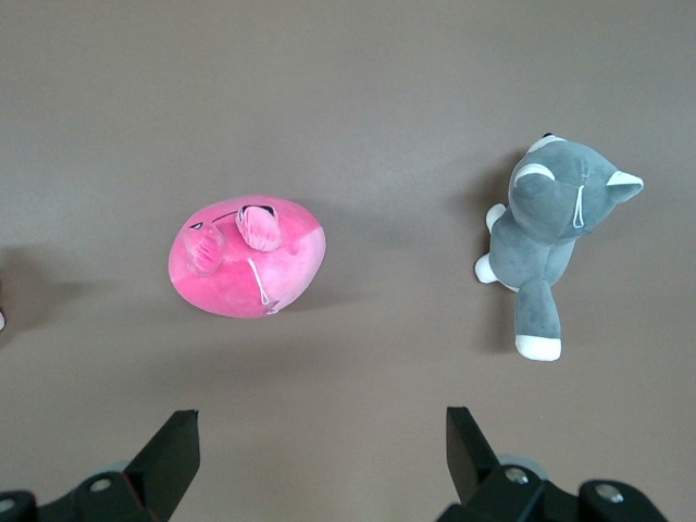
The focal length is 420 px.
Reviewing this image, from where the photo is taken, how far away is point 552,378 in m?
0.623

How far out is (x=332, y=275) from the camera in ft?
1.969

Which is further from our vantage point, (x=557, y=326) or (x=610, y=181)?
(x=557, y=326)

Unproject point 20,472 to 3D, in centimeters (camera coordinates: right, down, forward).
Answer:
(-48.3, 30.7, 61.1)

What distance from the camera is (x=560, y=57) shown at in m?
0.582

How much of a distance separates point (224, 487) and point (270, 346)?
0.228 m

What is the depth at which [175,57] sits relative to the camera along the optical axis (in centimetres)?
56.6

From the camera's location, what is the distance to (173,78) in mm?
568

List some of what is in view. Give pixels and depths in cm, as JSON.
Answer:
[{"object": "pink toy", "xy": [246, 257], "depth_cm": 44.1}, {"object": "grey-and-white plush husky", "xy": [552, 239], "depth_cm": 48.7}]

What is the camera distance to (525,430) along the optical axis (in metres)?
0.630

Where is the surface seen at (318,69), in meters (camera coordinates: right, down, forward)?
(-0.045, -0.265, 0.573)

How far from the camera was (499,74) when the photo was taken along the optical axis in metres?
0.582

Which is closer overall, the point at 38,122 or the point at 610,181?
the point at 610,181

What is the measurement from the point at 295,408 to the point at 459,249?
1.089ft

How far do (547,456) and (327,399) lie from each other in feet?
1.136

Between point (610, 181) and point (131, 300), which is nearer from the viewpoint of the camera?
point (610, 181)

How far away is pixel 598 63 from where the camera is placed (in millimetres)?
584

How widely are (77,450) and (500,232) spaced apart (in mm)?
678
